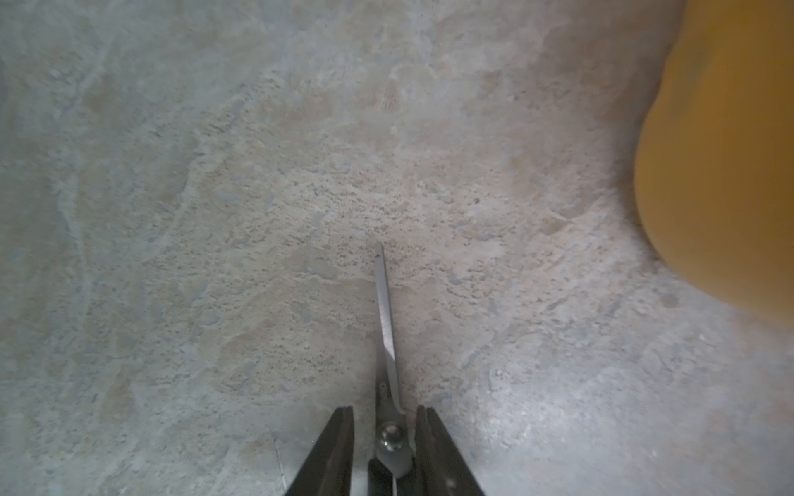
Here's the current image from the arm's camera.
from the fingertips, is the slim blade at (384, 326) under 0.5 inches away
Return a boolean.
false
